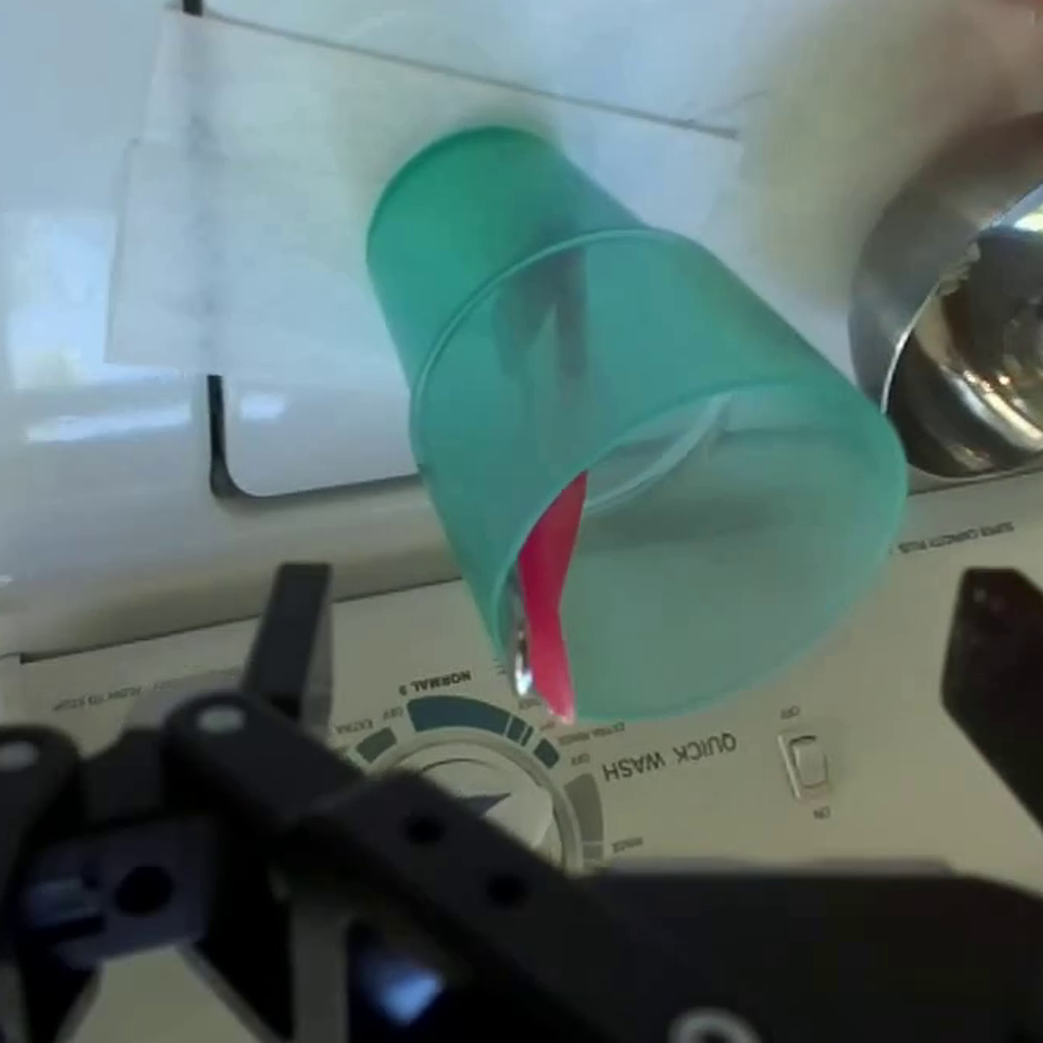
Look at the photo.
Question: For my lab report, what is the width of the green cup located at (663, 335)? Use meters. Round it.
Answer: ~0.08 m

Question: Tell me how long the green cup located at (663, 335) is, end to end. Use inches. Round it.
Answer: ~6 in

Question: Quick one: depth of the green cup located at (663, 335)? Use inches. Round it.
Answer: ~8 in

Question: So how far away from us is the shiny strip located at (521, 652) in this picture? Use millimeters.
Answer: ~206 mm

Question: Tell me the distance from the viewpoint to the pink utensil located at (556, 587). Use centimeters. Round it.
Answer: ~22 cm

